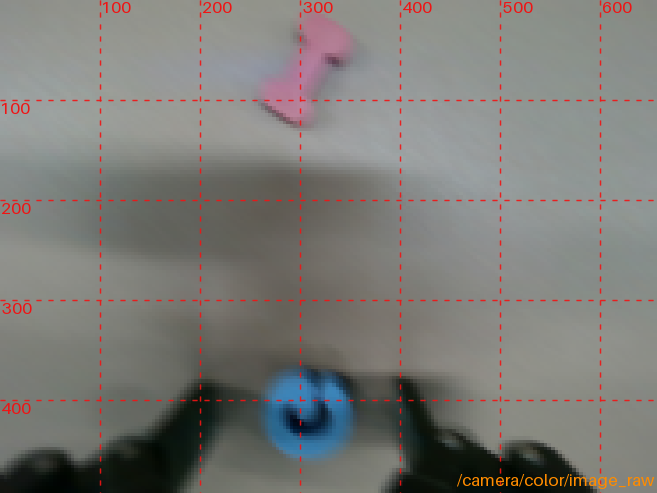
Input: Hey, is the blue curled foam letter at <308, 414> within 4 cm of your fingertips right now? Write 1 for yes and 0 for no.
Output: 1
